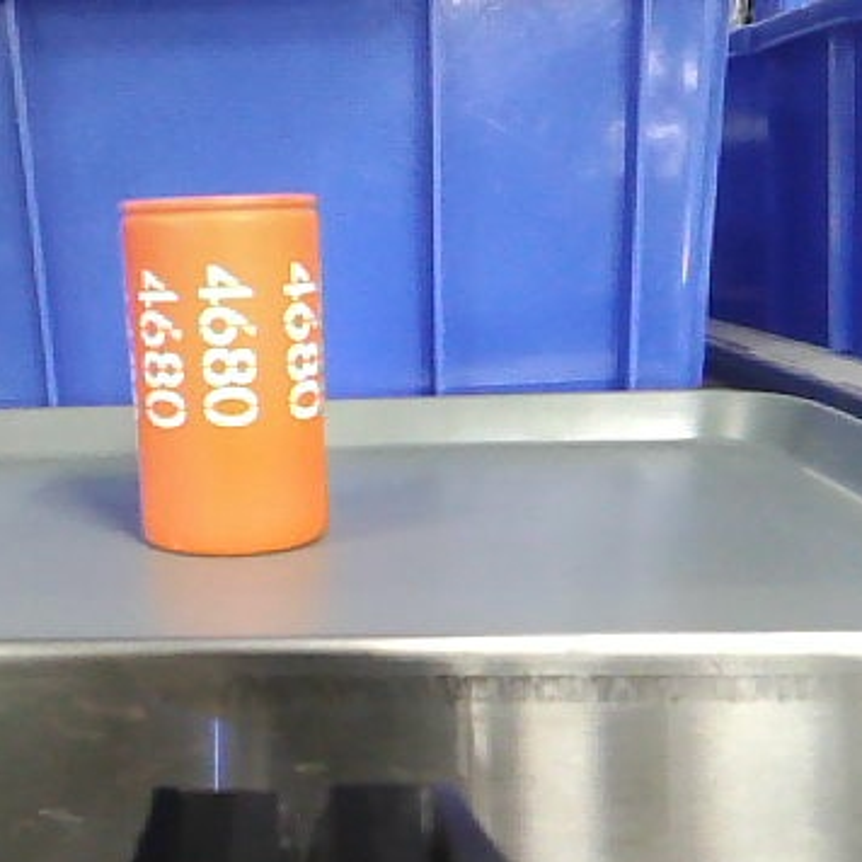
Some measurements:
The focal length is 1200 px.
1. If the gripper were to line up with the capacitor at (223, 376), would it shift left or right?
Left.
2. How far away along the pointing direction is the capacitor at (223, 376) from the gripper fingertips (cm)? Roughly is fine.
About 16 cm.
